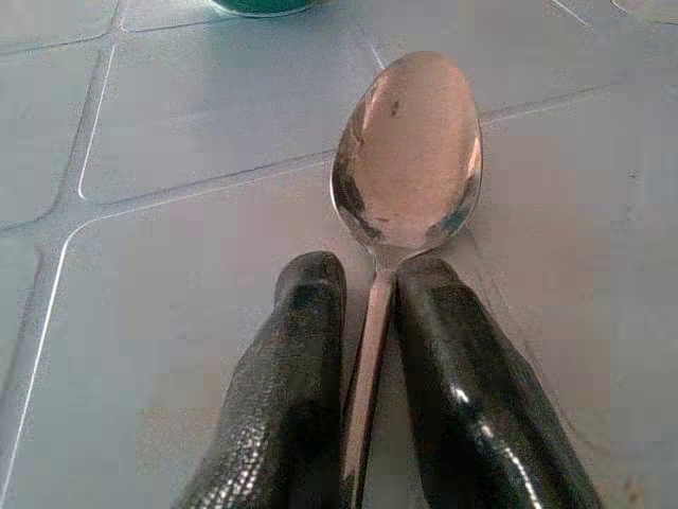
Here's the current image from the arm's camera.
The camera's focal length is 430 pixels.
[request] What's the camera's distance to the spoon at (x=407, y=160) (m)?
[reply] 0.120 m
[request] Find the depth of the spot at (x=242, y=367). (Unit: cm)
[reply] 8.0 cm
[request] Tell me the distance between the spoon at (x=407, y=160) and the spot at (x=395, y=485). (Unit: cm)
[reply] 8.0 cm
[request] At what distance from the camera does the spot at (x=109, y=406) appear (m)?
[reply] 0.090 m
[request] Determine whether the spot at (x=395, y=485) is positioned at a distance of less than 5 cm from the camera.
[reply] no
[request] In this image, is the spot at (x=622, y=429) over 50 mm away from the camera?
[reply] yes
